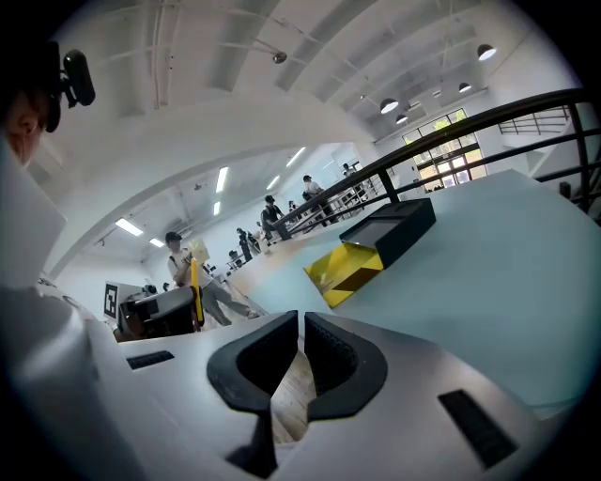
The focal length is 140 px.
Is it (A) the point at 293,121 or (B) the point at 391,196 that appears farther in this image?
(A) the point at 293,121

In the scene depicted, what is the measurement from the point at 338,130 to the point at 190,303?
15.768ft

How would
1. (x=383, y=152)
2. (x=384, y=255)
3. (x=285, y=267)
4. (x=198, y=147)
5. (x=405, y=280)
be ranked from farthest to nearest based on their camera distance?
1. (x=383, y=152)
2. (x=198, y=147)
3. (x=285, y=267)
4. (x=384, y=255)
5. (x=405, y=280)

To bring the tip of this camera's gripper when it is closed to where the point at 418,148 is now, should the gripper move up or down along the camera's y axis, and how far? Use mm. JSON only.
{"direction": "up", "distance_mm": 538}

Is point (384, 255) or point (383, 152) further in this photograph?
point (383, 152)

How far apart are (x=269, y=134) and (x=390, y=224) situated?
2.573m

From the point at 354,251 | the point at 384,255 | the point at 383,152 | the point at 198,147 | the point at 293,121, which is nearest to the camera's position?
the point at 384,255

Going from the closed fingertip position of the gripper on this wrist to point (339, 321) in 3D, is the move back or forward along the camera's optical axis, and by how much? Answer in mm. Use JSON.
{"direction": "back", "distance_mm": 24}

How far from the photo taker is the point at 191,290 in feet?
0.537

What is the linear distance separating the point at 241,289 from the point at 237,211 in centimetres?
503.4

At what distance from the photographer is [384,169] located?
0.749 m

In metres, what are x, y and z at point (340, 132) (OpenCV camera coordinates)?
(1.130, -3.147, 3.458)

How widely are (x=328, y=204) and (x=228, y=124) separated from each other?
7.113 feet

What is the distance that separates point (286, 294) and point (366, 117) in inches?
254.01

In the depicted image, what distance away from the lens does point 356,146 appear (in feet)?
13.389

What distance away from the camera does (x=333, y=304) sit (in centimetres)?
29.7

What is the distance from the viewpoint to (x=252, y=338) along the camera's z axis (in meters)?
0.060

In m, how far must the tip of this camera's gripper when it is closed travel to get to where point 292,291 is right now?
0.395

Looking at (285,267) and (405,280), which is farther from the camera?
(285,267)

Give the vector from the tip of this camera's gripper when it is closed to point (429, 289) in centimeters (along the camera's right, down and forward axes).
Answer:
(23.1, 3.2, 8.4)

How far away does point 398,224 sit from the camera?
0.307 m

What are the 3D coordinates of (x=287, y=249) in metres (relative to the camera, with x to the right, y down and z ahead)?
(-0.113, 0.068, 1.165)

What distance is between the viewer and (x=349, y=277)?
298mm

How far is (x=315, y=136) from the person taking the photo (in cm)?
277.0

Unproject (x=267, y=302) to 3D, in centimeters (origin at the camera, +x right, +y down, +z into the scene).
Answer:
(-12.9, 23.2, 50.2)

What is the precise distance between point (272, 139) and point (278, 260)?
2.195m

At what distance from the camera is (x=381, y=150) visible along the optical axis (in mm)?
4778
